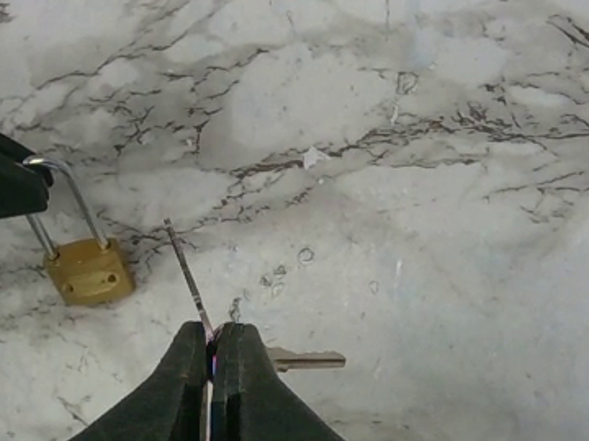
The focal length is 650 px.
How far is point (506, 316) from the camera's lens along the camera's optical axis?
212mm

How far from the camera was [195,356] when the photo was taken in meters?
0.115

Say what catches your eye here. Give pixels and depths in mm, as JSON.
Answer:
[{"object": "lock", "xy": [90, 270], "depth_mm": 261}, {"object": "key", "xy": [310, 361], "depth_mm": 231}]

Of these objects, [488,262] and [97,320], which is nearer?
[488,262]

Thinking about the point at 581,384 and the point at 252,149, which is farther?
the point at 252,149

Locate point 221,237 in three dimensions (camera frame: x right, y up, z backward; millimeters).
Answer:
(-29, -7, -257)

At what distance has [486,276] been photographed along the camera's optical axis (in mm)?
217

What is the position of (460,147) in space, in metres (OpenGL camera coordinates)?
(0.057, 0.025, -0.228)

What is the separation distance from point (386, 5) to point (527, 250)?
10.4cm

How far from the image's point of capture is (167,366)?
0.110 meters

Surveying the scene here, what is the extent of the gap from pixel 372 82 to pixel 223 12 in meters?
0.076

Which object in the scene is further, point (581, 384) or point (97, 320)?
point (97, 320)

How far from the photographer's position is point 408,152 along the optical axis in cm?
23.4

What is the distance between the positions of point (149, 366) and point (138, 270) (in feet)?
0.134

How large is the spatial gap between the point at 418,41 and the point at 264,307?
11.3 centimetres

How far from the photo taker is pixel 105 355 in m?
0.269

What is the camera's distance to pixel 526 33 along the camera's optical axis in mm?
226

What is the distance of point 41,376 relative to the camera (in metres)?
0.280
